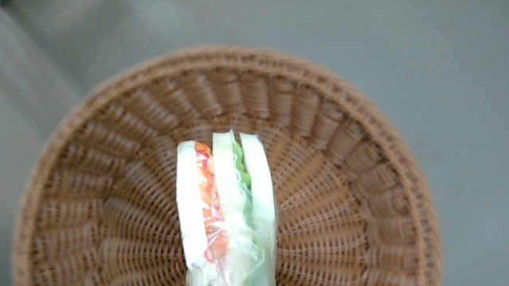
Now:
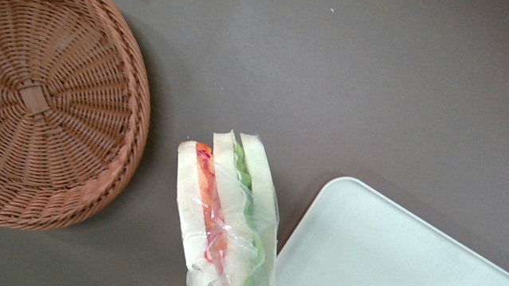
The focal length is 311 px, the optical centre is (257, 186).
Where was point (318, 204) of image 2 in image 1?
out of view
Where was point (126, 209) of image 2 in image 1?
out of view
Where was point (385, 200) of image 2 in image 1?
out of view
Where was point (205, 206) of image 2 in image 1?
moved
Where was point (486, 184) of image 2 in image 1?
out of view
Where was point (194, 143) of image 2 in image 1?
moved
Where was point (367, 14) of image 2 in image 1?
out of view
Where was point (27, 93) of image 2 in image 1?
hidden
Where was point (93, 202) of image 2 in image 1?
out of view
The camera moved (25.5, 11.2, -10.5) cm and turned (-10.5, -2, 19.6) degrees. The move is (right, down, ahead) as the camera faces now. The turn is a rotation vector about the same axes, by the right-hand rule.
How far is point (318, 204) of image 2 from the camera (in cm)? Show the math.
Match in image 1: out of view, so can't triangulate
Estimated depth ≈ 38.8 cm
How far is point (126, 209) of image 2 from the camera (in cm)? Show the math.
Match in image 1: out of view, so can't triangulate
Estimated depth ≈ 39.9 cm
